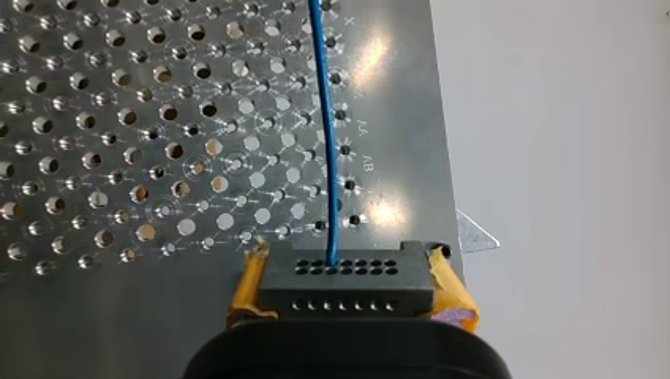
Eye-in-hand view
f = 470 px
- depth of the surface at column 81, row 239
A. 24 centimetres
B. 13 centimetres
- A
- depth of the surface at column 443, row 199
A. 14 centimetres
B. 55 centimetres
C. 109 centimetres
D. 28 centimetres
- D
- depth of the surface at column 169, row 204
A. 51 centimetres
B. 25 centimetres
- B
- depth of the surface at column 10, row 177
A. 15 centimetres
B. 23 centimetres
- B
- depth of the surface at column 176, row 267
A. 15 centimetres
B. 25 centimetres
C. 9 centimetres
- B
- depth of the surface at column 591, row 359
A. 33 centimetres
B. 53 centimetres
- A
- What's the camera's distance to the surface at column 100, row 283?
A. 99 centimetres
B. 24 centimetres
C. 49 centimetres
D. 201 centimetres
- B
